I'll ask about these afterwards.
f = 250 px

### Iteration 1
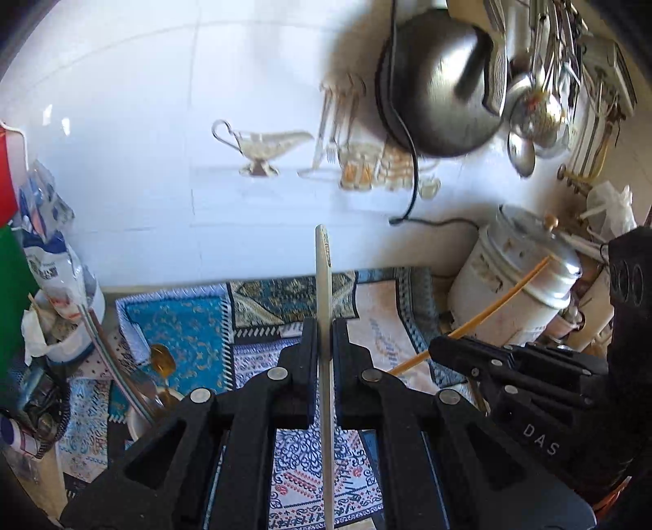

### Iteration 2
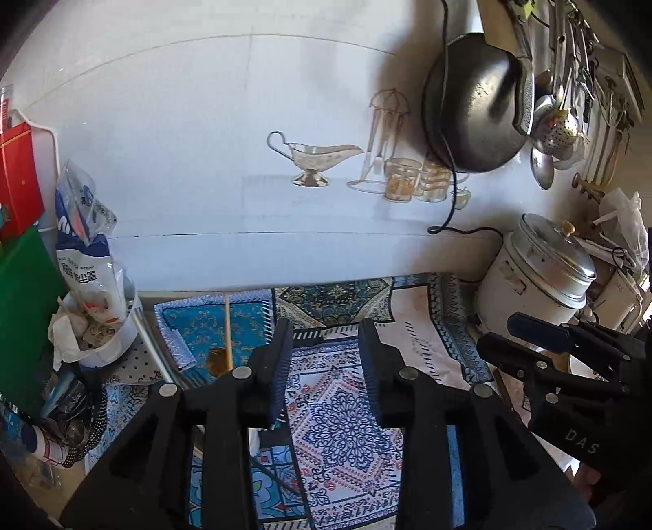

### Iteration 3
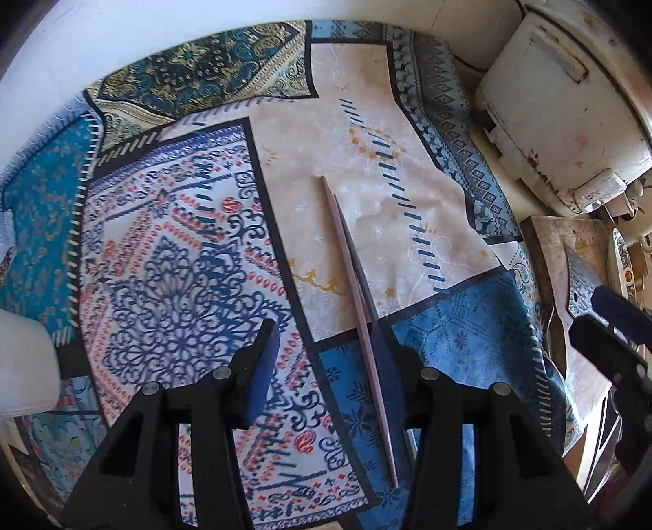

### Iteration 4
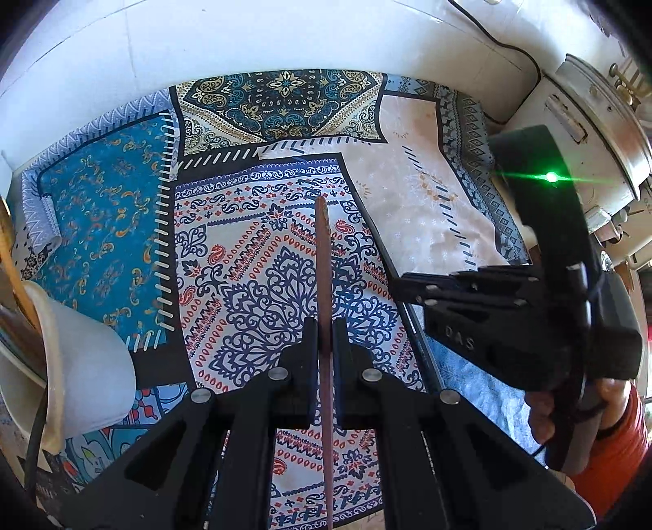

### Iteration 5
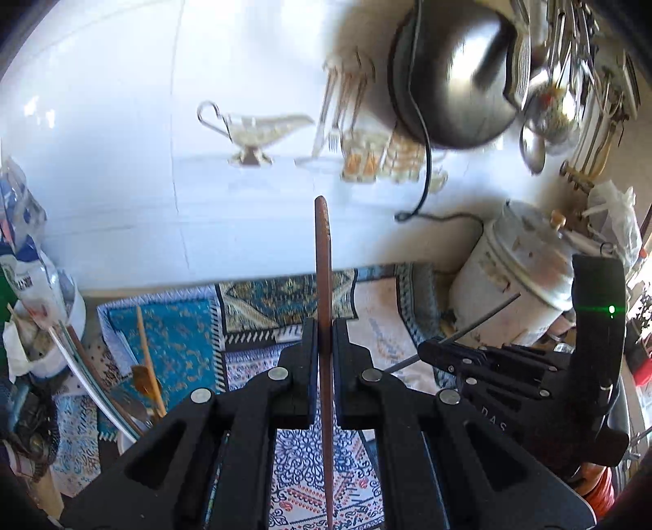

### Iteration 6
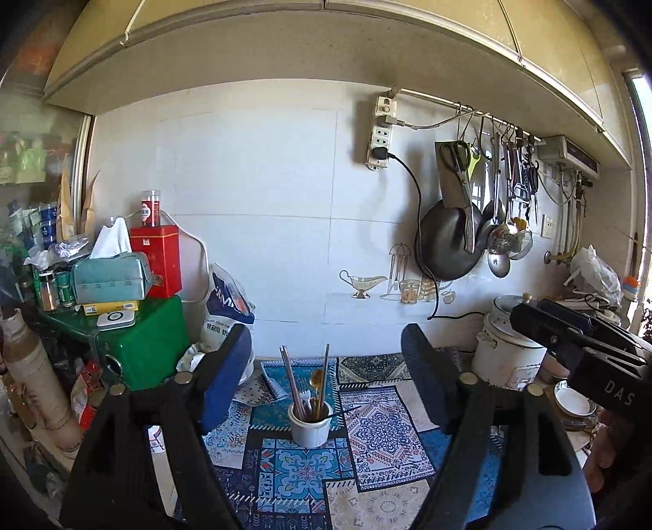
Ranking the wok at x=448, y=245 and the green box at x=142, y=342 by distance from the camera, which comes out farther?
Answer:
wok
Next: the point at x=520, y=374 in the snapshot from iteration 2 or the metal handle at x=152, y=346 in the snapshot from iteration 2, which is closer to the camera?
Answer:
point at x=520, y=374 in the snapshot from iteration 2
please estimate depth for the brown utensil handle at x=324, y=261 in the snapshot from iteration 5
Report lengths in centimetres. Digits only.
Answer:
12.8
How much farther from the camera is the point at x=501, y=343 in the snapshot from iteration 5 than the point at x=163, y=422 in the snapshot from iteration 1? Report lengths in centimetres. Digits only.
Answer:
32.0
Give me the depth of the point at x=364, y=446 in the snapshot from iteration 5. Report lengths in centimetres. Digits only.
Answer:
28.1
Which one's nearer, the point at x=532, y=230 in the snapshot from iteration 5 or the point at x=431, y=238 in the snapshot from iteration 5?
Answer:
point at x=532, y=230 in the snapshot from iteration 5
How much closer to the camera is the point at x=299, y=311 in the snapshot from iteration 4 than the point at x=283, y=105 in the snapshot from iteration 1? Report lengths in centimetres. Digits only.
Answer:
8.7
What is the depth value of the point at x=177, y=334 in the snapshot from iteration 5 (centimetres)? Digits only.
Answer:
34.9
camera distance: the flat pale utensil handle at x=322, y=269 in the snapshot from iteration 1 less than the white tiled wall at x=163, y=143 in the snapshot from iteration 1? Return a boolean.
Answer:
True
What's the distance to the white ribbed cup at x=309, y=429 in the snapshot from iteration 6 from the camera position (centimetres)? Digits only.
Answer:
41.3
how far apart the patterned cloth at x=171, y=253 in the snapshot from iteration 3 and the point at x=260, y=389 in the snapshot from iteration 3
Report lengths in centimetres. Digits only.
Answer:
11.8
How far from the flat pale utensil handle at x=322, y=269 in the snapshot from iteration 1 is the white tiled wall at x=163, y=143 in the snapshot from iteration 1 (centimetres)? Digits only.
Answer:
29.2
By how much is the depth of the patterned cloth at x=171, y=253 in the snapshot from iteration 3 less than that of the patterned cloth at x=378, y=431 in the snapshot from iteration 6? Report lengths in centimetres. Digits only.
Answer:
34.3
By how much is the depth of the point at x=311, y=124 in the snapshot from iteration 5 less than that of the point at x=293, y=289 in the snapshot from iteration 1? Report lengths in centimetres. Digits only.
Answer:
19.3
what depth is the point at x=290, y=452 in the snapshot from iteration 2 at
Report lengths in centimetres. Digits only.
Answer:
27.4
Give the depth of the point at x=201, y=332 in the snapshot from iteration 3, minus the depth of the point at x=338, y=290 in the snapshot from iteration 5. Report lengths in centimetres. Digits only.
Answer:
-32.0
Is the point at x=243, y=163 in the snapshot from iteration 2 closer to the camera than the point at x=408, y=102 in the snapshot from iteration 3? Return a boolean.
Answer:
False
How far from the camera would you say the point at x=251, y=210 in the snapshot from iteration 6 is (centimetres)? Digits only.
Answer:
61.5
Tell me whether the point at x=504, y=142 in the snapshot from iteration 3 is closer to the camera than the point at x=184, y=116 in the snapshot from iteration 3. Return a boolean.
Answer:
False
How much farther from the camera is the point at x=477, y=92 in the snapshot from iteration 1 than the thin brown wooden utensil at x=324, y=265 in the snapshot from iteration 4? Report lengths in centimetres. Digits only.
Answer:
8.8
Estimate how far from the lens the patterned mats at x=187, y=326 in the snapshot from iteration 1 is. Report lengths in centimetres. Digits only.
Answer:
39.3
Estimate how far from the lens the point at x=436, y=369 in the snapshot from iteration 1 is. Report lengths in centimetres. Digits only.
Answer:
39.8
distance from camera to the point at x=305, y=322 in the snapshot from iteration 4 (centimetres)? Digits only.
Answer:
11.4
